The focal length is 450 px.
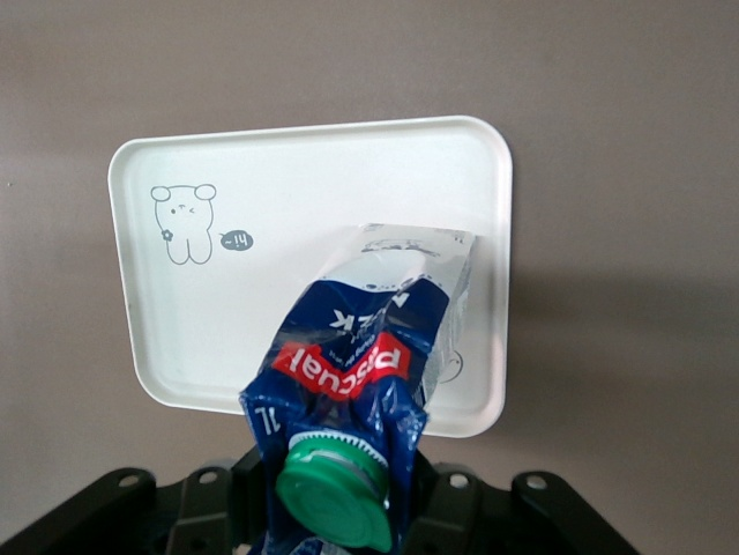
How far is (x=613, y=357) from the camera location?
29.2cm

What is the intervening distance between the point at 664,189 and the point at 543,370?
0.14 metres

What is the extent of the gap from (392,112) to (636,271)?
18.7 centimetres

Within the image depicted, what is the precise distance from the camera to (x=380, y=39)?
0.956 feet

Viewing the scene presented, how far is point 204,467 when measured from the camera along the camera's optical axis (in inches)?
4.69

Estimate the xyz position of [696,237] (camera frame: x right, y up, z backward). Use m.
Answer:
(0.195, 0.025, -0.267)

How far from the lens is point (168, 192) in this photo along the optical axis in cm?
35.3

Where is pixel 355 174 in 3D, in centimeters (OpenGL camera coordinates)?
(-1.2, 7.3, -31.1)

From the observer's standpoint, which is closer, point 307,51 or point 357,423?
point 357,423

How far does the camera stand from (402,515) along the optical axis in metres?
0.10

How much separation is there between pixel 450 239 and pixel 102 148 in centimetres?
29.5

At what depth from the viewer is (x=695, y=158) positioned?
0.26m

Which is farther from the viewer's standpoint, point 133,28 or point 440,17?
point 133,28

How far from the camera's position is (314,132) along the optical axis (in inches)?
12.31

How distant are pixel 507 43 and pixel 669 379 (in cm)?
23.7

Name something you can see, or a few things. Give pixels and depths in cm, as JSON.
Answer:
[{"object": "tray", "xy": [311, 190], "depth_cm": 32.1}, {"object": "milk", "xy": [370, 347], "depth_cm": 14.8}, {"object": "green cap", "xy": [335, 500], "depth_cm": 12.1}]

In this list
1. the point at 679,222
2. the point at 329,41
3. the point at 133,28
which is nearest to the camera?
the point at 679,222

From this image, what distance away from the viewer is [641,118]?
0.861ft
